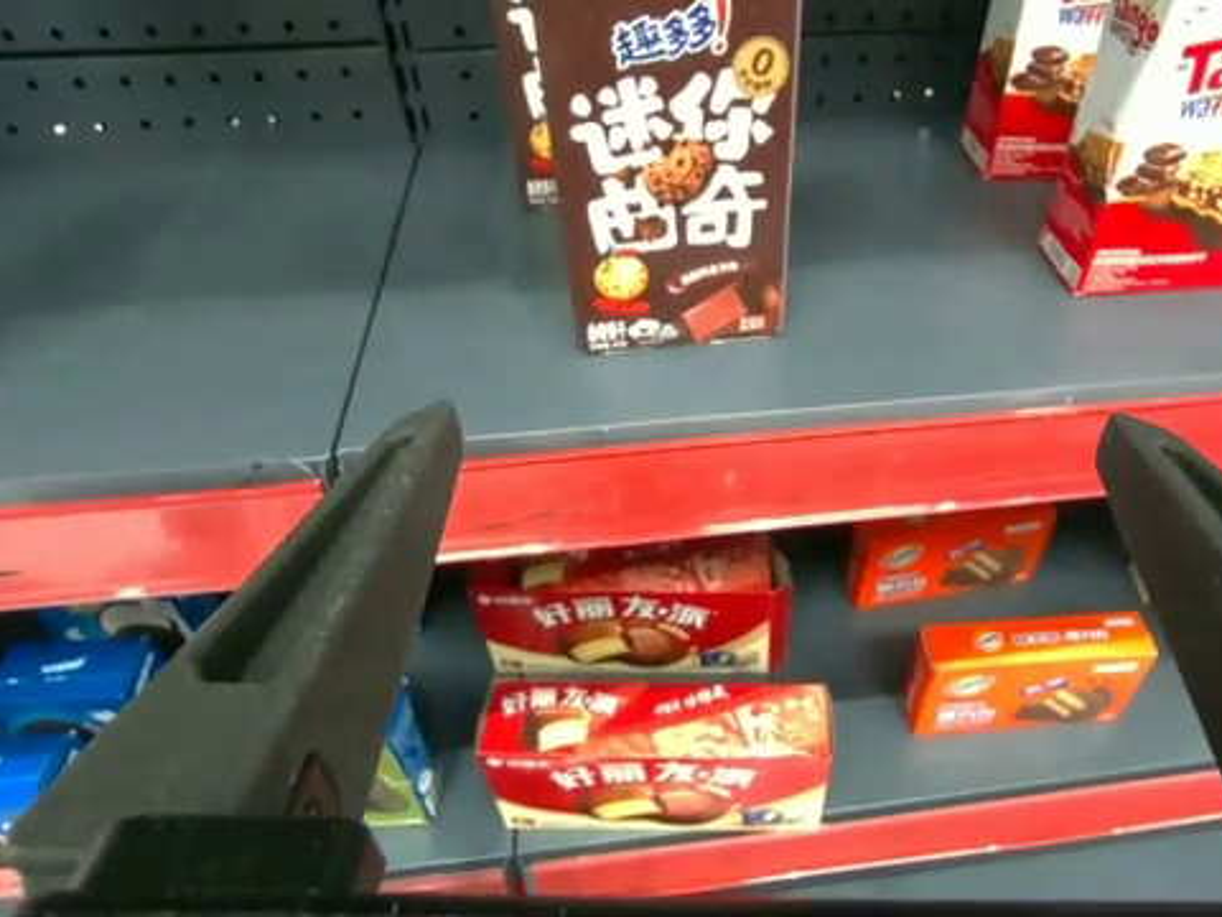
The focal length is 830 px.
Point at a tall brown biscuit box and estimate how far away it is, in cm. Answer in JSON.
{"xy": [670, 72], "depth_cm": 28.7}
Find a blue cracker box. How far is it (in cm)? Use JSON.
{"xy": [64, 683], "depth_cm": 56.5}
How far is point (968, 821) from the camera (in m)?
0.67
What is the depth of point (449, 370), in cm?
35.4
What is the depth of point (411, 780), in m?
0.59
